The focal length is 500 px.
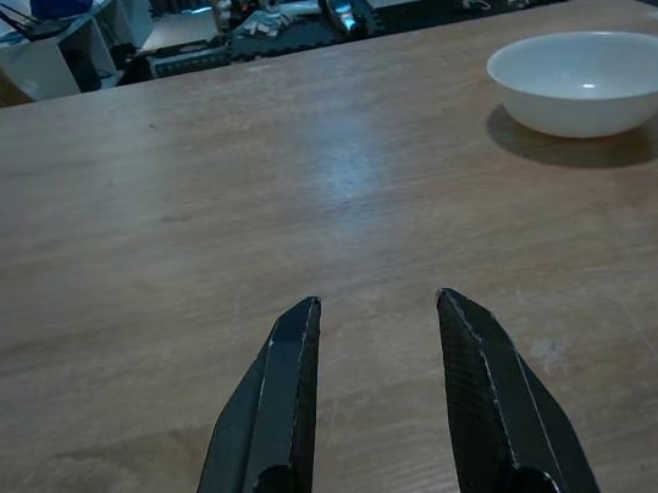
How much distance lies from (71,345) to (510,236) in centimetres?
26.0

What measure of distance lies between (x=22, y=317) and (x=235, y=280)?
0.131 meters

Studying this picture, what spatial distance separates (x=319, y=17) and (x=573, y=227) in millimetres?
1364

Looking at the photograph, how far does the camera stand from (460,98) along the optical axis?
44.9 cm

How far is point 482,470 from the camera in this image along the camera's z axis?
0.243 ft

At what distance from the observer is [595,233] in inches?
11.09

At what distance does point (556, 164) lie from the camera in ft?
1.123

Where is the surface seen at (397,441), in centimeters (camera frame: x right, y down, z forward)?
(2.9, 8.2, 20.7)

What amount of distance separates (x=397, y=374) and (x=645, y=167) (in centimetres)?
22.5

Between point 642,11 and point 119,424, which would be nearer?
point 119,424

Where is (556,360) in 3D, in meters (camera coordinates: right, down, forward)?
(0.104, 0.052, 0.223)

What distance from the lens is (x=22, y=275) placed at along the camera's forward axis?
1.115 feet

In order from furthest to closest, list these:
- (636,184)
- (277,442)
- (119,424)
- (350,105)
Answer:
(350,105), (636,184), (119,424), (277,442)

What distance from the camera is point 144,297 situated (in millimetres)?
304

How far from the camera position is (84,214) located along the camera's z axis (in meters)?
0.393

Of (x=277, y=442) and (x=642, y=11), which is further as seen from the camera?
(x=642, y=11)

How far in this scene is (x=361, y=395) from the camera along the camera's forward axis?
22.7 centimetres

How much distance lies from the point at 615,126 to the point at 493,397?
0.320 meters

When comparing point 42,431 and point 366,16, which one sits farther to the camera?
point 366,16

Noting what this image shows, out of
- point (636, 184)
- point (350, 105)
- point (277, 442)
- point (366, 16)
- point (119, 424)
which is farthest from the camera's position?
point (366, 16)

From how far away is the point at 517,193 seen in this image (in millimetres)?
324

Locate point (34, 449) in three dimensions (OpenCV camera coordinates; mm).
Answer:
(-137, 95, 235)

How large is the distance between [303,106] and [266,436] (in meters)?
0.451
